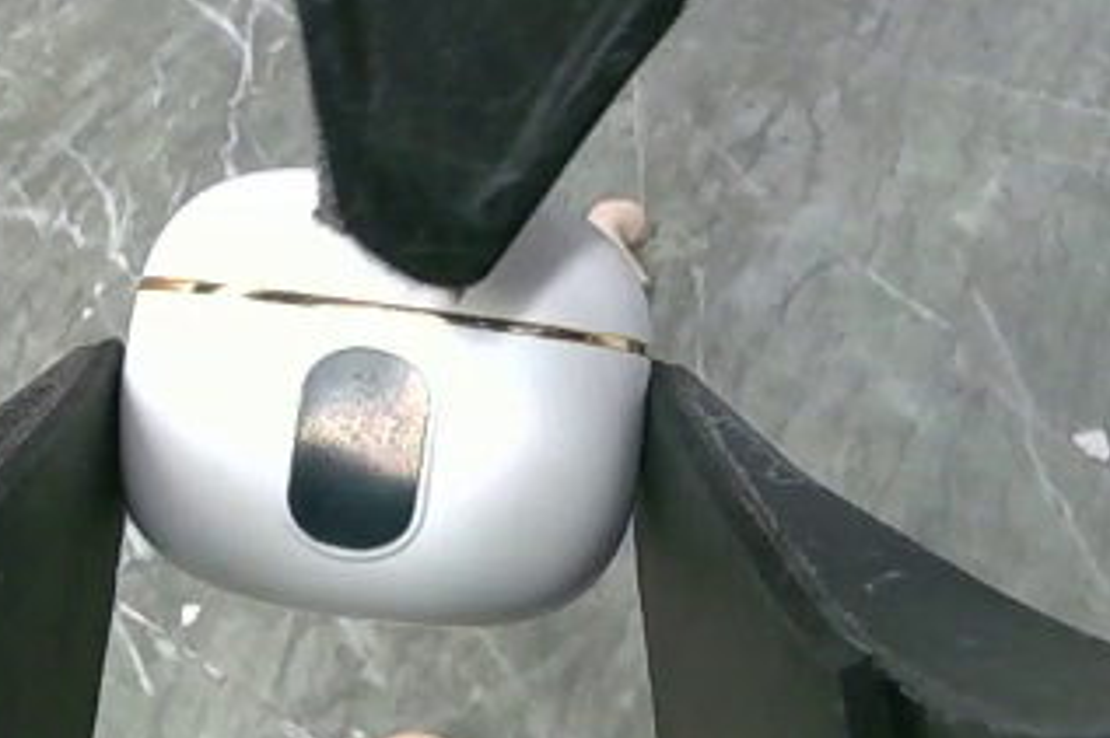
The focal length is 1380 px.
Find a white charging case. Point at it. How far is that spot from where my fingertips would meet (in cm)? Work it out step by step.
Where the fingertips would meet: at (392, 392), depth: about 14.9 cm
White charging case: at (362, 438), depth: about 12.8 cm
Forward = object depth - fingertip depth = 12.8 - 14.9 = -2.1 cm
Right of the fingertips: about -0.2 cm
Down from the fingertips: about 0.2 cm
Straight-line distance = sqrt(forward^2 + right^2 + down^2) = sqrt((-2.1)^2 + (-0.2)^2 + 0.2^2) = 2.1 cm
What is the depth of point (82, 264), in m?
0.470
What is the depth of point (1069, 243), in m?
0.396
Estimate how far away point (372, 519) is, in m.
0.129
